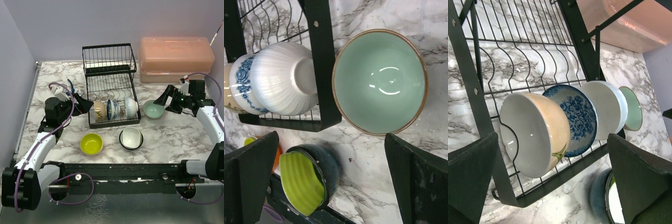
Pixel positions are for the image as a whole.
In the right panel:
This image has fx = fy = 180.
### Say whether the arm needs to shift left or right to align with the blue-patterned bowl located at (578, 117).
Right.

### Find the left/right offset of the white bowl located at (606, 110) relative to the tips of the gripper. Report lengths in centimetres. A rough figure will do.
Right by 9 centimetres.

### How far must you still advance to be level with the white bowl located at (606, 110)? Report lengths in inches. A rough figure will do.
About 6 inches.

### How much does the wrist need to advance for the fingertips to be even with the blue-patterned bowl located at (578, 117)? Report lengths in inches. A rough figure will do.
About 5 inches.

